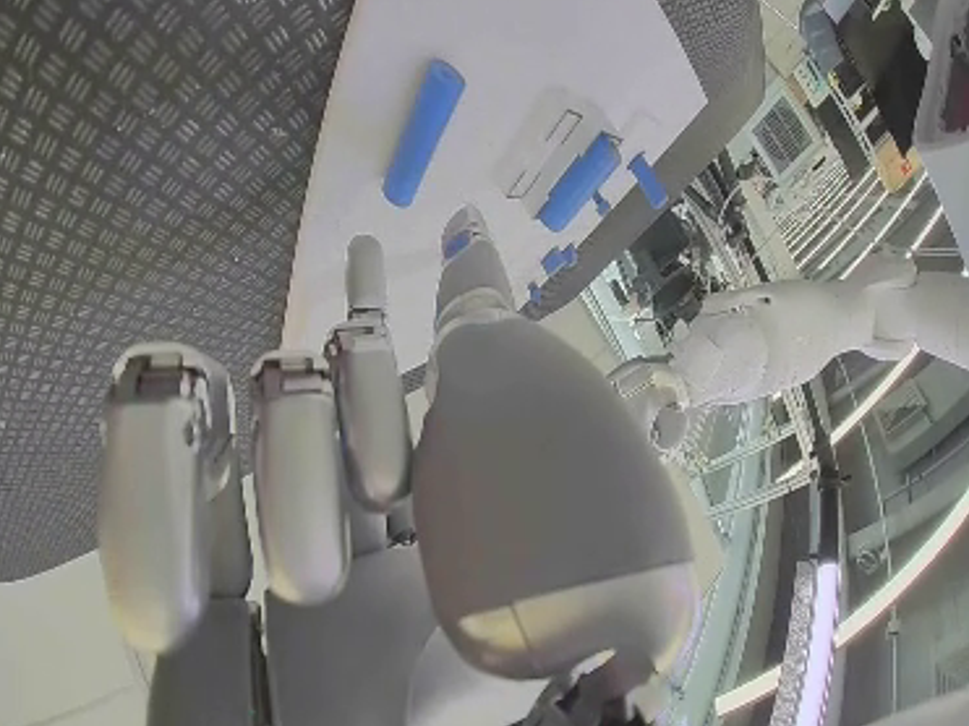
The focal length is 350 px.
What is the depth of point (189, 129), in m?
0.085
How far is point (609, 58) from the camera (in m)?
0.163
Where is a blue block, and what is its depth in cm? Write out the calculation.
Position in the image: (442, 87)
Edge pixels: (390, 202), (450, 66)
Span in the image = √((450 - 390)² + (202 - 66)²) = 149 px
True span ≈ 5.1 cm
Depth = focal length × true span / span in the image = 350 × 5.1 / 149 = 12.0 cm
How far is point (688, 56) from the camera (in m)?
0.203
